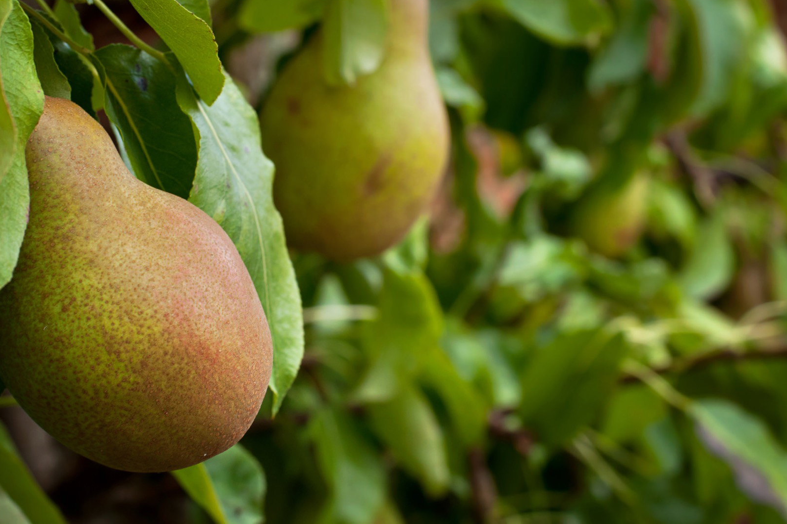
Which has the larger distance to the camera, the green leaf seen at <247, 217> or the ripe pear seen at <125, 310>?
The green leaf
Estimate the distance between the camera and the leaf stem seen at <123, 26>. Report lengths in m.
0.372 meters
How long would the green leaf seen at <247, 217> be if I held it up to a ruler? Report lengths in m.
0.093 meters
